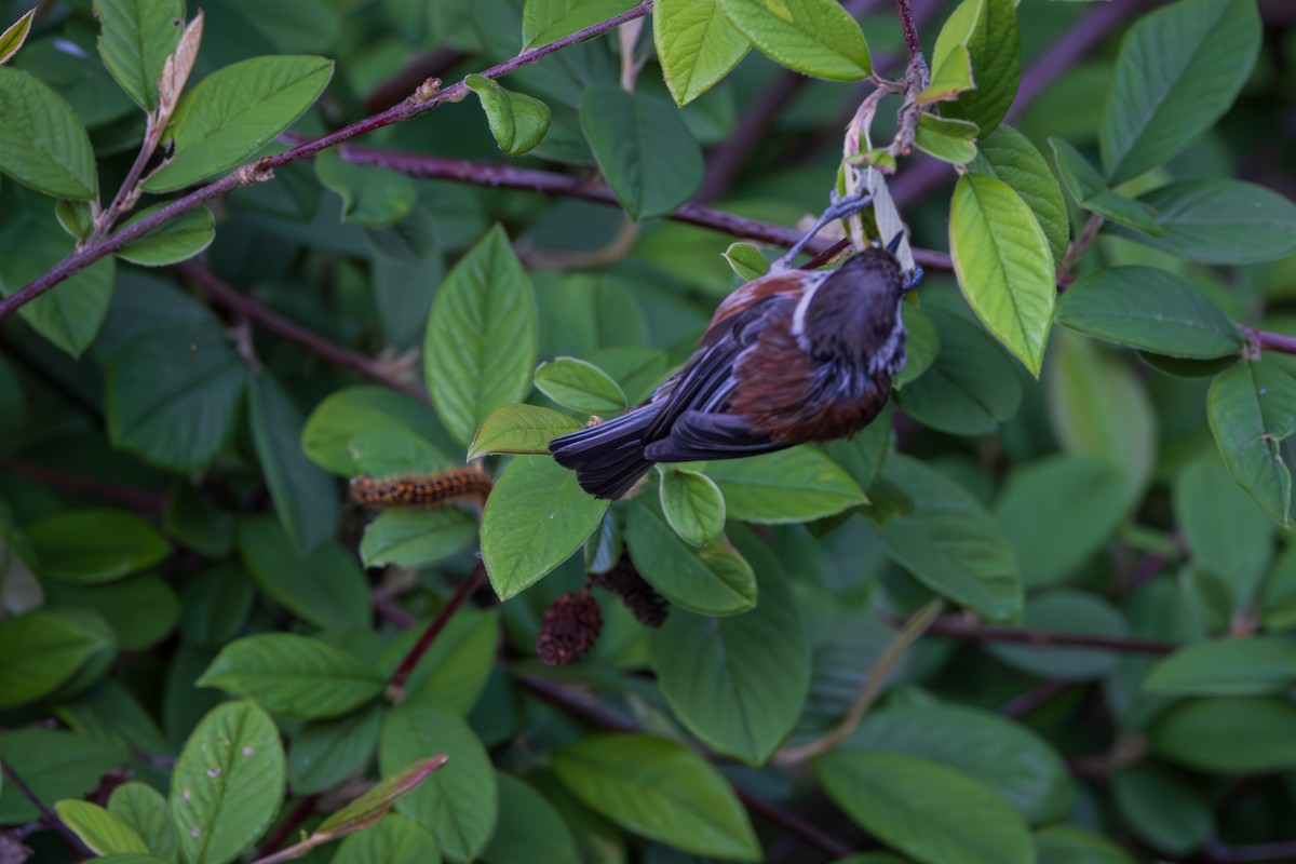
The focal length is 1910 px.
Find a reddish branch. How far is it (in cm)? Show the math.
Location: (1038, 636)
Endpoints: (882, 616), (1175, 649)
Span in the image = √((1175 - 882)² + (649 - 616)²) = 295 px
Actual span ≈ 10.6 cm
Depth = focal length · actual span / span in the image = 1910 · 10.6 / 295 = 68.6 cm
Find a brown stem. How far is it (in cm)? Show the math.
Location: (597, 193)
Endpoints: (338, 151), (950, 266)
Span in the image = √((950 - 338)² + (266 - 151)²) = 623 px
Actual span ≈ 18.5 cm
Depth = focal length · actual span / span in the image = 1910 · 18.5 / 623 = 56.7 cm
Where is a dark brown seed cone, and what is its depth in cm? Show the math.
Location: (634, 592)
Endpoints: (608, 570), (665, 621)
Span in the image = √((665 - 608)² + (621 - 570)²) = 76 px
Actual span ≈ 2.0 cm
Depth = focal length · actual span / span in the image = 1910 · 2.0 / 76 = 50.3 cm
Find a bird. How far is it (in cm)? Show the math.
Location: (763, 376)
Endpoints: (578, 480), (920, 278)
Span in the image = √((920 - 578)² + (480 - 278)²) = 397 px
Actual span ≈ 8.8 cm
Depth = focal length · actual span / span in the image = 1910 · 8.8 / 397 = 42.3 cm
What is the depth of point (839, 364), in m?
0.418
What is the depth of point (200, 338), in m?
0.626
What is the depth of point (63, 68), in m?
0.584
